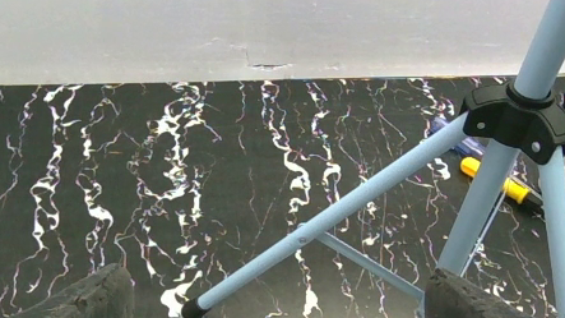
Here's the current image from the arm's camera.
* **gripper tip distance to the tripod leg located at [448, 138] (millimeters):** 212
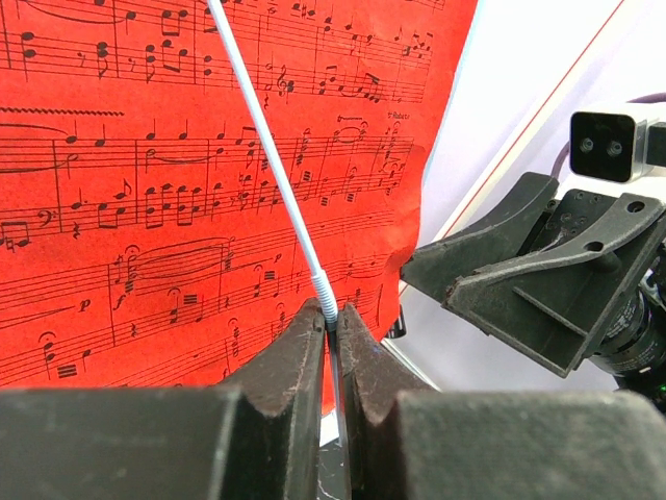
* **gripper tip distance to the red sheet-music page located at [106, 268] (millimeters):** 68
